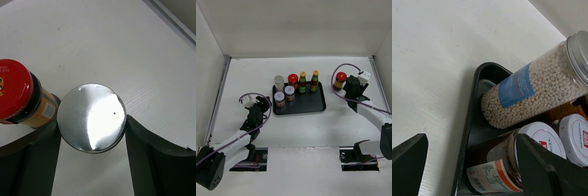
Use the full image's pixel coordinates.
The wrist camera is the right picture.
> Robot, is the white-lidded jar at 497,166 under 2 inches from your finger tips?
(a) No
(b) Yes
a
